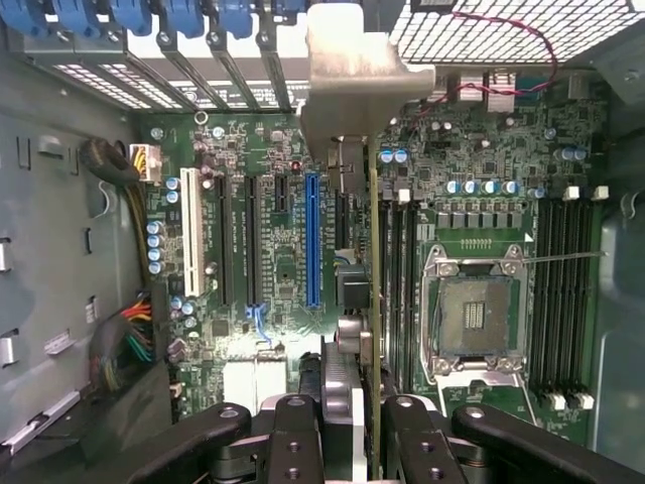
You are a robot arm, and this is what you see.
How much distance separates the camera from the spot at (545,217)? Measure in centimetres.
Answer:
27.6 centimetres
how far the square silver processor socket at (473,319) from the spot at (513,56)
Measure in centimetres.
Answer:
17.1 centimetres
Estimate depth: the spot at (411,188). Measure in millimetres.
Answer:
276 millimetres
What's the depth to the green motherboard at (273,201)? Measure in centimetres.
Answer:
27.5 centimetres
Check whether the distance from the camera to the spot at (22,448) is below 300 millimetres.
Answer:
yep
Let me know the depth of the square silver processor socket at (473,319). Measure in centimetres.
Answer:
28.5 centimetres
